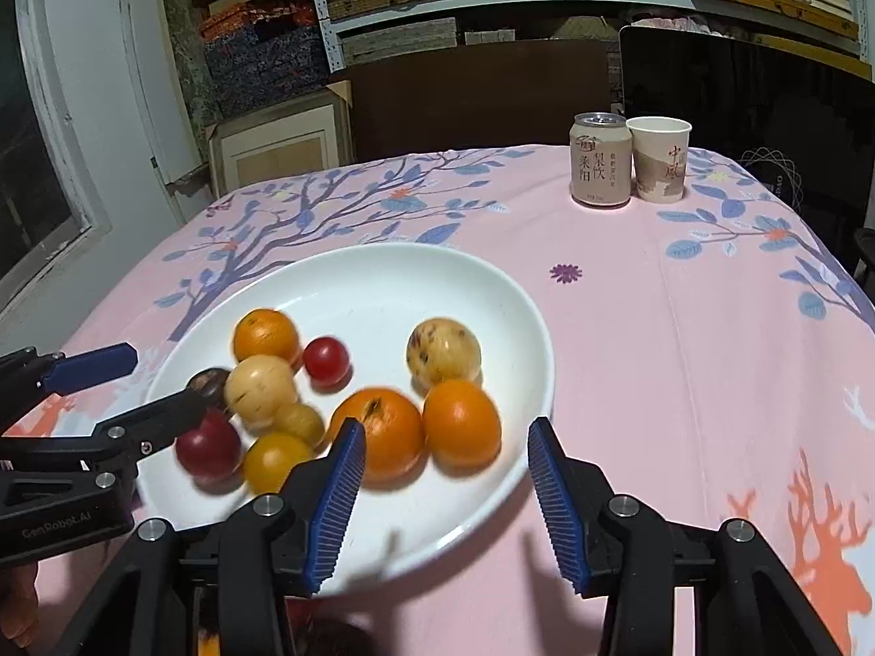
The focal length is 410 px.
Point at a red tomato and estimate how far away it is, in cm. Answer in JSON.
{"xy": [325, 358], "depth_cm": 23.4}
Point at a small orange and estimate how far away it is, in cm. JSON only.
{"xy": [266, 331], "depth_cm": 24.0}
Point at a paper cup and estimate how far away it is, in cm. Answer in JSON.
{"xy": [662, 138], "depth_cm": 33.3}
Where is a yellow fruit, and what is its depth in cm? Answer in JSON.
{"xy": [273, 454], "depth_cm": 17.0}
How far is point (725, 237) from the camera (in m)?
0.310
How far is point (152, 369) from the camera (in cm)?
30.0
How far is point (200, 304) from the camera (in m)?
0.368
